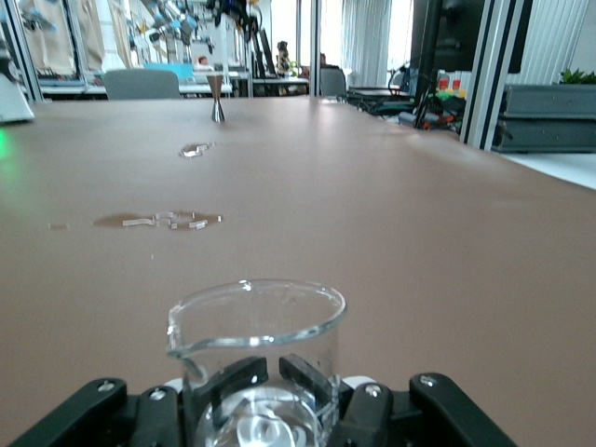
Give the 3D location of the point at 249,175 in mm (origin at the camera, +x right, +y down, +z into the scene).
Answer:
(-70, -68, 499)

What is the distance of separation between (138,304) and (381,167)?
1.357 feet

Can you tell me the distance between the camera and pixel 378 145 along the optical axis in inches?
27.37

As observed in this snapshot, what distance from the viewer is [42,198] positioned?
1.341ft

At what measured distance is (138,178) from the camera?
48.5 cm

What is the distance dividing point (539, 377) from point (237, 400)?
159mm

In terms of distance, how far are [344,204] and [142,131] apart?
0.61 meters

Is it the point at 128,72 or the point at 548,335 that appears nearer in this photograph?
the point at 548,335

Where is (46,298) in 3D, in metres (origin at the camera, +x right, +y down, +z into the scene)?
(-0.168, 0.049, 0.236)

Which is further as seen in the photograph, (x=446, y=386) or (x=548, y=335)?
(x=548, y=335)

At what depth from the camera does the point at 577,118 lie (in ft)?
2.22

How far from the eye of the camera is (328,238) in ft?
1.06

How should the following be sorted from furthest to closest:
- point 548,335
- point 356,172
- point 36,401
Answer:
point 356,172
point 548,335
point 36,401

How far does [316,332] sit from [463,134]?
1.946ft

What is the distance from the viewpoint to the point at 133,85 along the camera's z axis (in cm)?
227.2

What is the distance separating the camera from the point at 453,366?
0.19m

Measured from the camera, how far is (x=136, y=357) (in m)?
0.19
